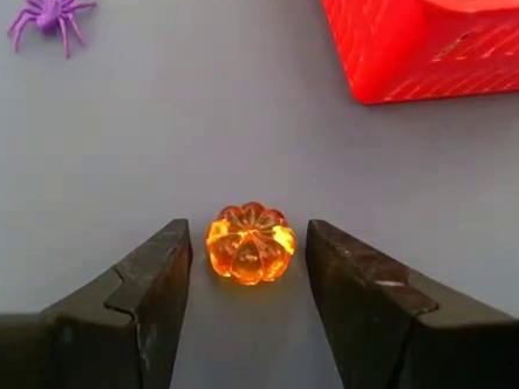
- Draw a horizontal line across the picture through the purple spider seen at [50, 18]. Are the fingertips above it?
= no
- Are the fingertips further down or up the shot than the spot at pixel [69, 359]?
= up
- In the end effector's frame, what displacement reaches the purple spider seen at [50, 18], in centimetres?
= left 7; up 6; forward 5
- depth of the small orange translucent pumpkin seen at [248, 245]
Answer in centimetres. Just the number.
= 10
